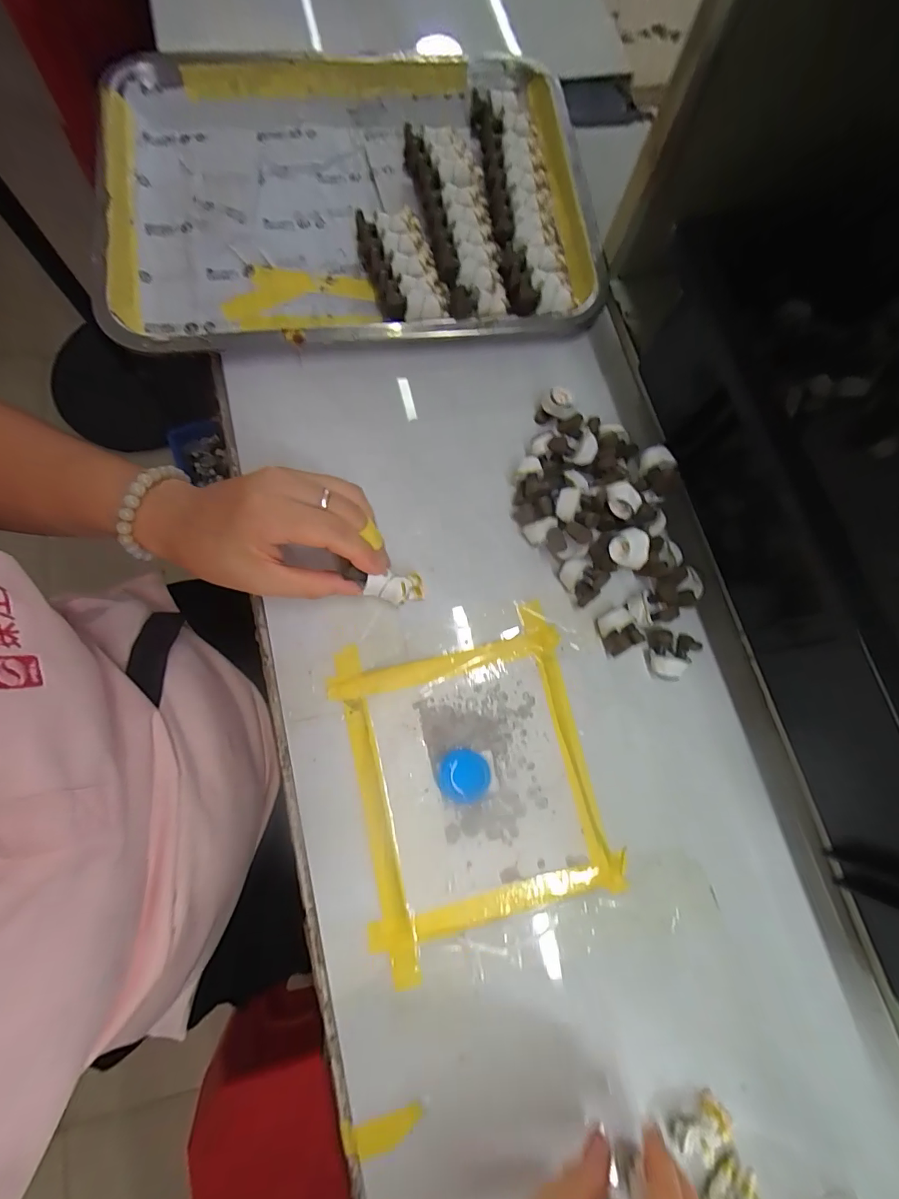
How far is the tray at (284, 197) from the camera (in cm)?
35.2
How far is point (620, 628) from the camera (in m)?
0.290
